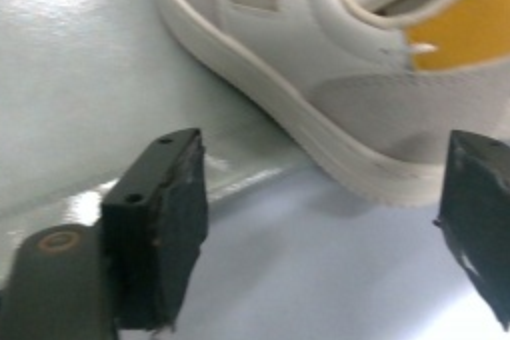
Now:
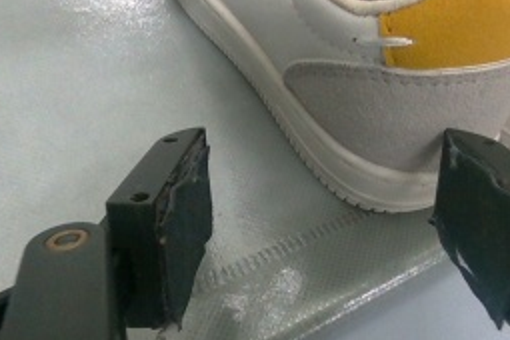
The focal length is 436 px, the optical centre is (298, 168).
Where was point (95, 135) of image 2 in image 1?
[52, 49]
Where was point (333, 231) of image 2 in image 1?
[247, 118]
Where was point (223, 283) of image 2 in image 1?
hidden
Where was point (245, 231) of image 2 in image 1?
[178, 117]
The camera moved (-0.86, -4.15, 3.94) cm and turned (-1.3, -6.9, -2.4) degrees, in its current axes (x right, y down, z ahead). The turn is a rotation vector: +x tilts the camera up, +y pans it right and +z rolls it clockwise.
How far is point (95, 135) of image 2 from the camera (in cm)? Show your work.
In image 1: (52, 49)
Lens distortion: small
Corrected for the turn = (52, 49) rotated by (1.3, 6.9, 2.4) degrees = (121, 37)
Parallax in y = 37 − 135 = -98 px
Pixels from centre = 37 − 168 = -131 px
Depth = (focal length × move down − pixels from centre × move ahead) ÷ parallax = (436 × (-4.15) − (-131) × 3.94) ÷ (-98) = (-1809.4 − (-516.14)) ÷ (-98) = -1293.26 ÷ (-98) = 13.2 cm
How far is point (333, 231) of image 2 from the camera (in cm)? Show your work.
In image 1: (247, 118)
Lens distortion: small
Corrected for the turn = (247, 118) rotated by (1.3, 6.9, 2.4) degrees = (302, 107)
Parallax in y = 107 − 231 = -124 px
Pixels from centre = 107 − 168 = -61 px
Depth = (focal length × move down − pixels from centre × move ahead) ÷ parallax = (436 × (-4.15) − (-61) × 3.94) ÷ (-124) = (-1809.4 − (-240.34)) ÷ (-124) = -1569.06 ÷ (-124) = 12.7 cm
